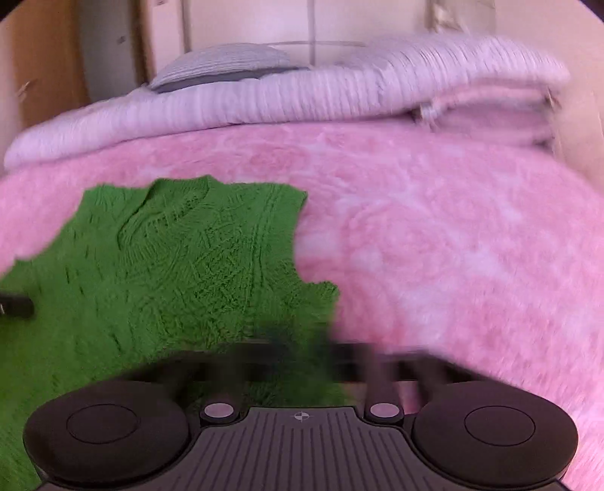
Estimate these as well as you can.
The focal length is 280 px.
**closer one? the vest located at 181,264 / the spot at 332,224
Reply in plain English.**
Of the vest located at 181,264 and the spot at 332,224, the lower depth value goes to the vest located at 181,264.

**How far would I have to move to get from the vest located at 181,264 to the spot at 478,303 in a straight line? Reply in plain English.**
As the crow flies, the vest located at 181,264 to the spot at 478,303 is 23.9 cm.

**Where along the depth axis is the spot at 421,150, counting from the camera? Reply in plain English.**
The spot at 421,150 has a depth from the camera of 44.1 cm.

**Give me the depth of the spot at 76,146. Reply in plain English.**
The range from the camera to the spot at 76,146 is 55.8 cm.

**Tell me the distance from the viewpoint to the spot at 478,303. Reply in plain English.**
The spot at 478,303 lies at roughly 18.7 cm from the camera.

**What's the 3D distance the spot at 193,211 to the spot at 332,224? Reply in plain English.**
The spot at 193,211 and the spot at 332,224 sit about 14.4 cm from each other.

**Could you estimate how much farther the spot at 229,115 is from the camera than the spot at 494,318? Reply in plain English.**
Relative to the camera, the spot at 229,115 is deeper than the spot at 494,318 by 36.4 cm.

